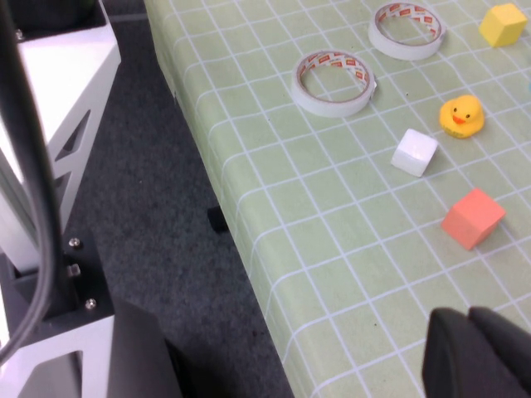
For this image, determine the depth of the orange cube. Use centimeters.
The distance between the lens and the orange cube is 46 centimeters.
would the orange cube be more than 2 centimeters across
Write 1 for yes and 0 for no.
1
